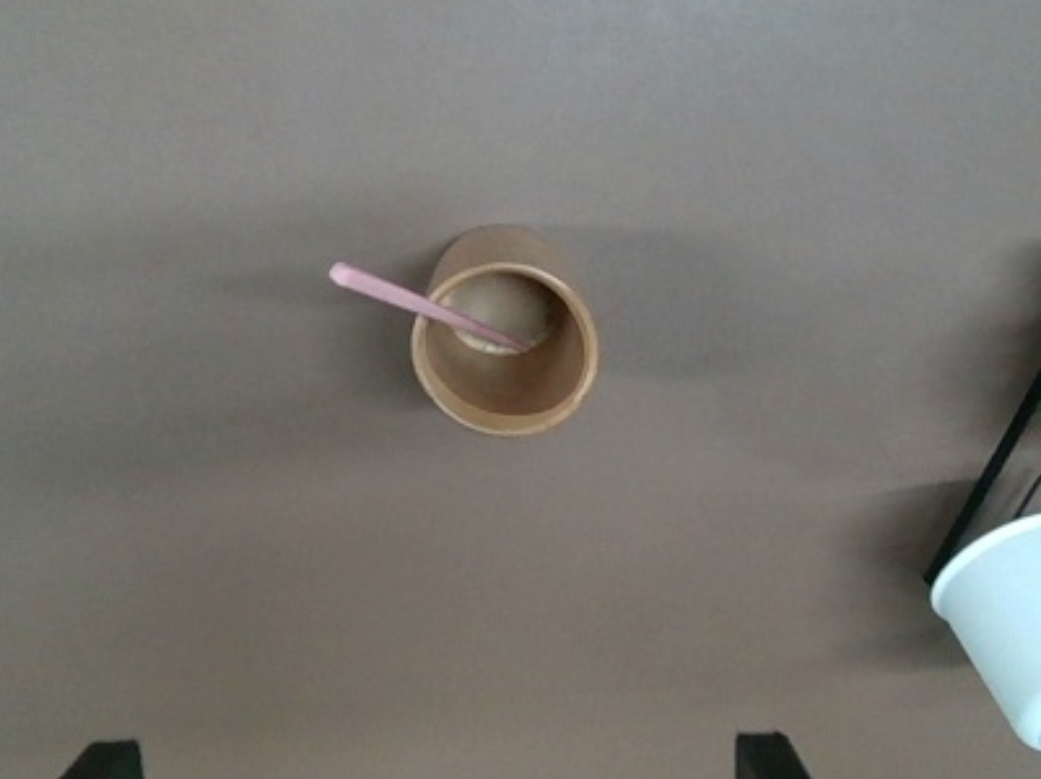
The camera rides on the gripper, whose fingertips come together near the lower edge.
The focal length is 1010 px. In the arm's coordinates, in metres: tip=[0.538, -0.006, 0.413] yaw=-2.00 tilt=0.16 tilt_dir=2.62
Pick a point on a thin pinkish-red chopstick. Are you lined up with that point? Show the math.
Thin pinkish-red chopstick: pixel (421, 305)
Spot straight below the gripper: (493, 296)
Offset right in the image ~ -0.028 m
Offset up in the image ~ 0.019 m
Image right, in the arm's axes = (cos(yaw), sin(yaw)) = (cos(-2.00), sin(-2.00)) = (-0.416, -0.909)
Image up, in the arm's axes = (-sin(yaw), cos(yaw)) = (0.909, -0.416)
Move = offset right * image right + offset up * image up = -0.028 * (-0.416, -0.909) + 0.019 * (0.909, -0.416) = (0.029, 0.018) m
Target = tip + move = (0.538, -0.006) + (0.029, 0.018) = (0.567, 0.012) m
Distance to move = sqrt(0.029**2 + 0.018**2) = 0.034 m
Lined up (within 0.02 m)? 0.034 >= 0.02, so no
